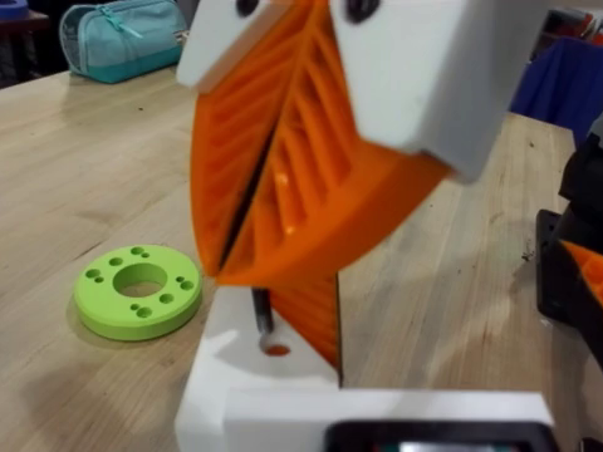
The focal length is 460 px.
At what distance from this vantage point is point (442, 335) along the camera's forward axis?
0.379 meters

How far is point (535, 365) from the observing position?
363 mm

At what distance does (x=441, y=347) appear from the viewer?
0.368 m

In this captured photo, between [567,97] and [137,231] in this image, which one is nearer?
[137,231]

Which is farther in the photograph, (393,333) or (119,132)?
(119,132)

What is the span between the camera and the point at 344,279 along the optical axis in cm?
42.2

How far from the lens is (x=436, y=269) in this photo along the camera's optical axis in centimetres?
45.2

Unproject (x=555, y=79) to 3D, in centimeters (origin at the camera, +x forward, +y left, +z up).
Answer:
(133.2, -76.9, 44.3)

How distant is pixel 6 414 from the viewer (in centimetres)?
28.2

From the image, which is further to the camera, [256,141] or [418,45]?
[256,141]

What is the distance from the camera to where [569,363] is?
0.370 metres

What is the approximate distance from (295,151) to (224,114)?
0.117 feet

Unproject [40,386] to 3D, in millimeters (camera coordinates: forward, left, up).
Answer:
(300, 163, -101)

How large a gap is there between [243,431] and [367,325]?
30.6cm

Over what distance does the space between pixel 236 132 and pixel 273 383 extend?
8.2 cm

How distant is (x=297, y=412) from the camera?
0.080 m

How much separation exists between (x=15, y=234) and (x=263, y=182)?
36.5 cm

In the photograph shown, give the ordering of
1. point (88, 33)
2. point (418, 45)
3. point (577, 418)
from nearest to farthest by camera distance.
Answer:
point (418, 45) < point (577, 418) < point (88, 33)

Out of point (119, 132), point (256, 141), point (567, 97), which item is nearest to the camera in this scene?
point (256, 141)

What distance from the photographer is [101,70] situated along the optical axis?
28.07 inches

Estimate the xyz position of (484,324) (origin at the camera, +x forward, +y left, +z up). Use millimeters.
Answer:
(396, -163, -88)

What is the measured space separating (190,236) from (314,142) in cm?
33.7

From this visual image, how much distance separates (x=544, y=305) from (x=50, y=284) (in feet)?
1.395
